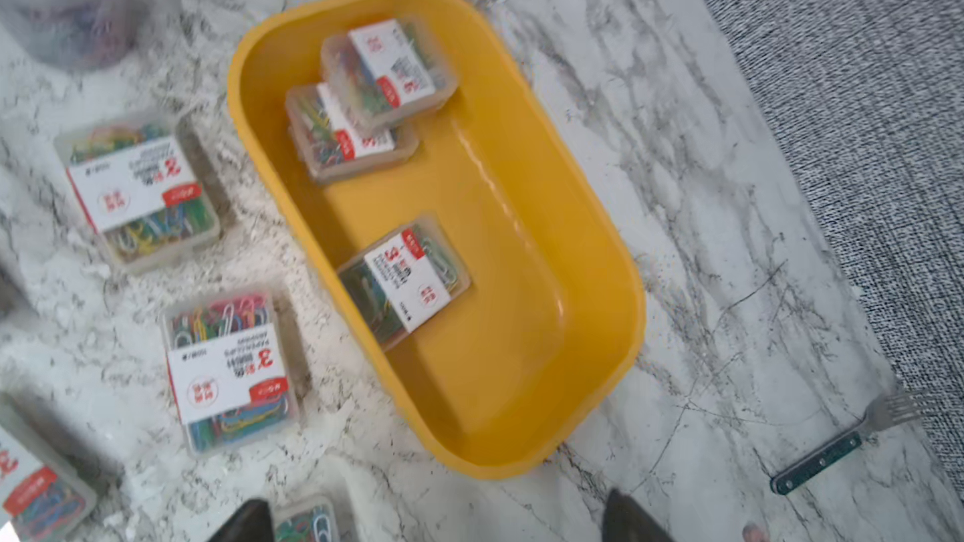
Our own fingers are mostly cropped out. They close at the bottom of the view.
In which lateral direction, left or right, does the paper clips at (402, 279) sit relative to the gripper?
Left
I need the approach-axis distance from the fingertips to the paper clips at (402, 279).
16.2 centimetres
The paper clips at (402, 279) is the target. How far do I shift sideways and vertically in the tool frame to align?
Left: 2.3 centimetres, down: 2.8 centimetres
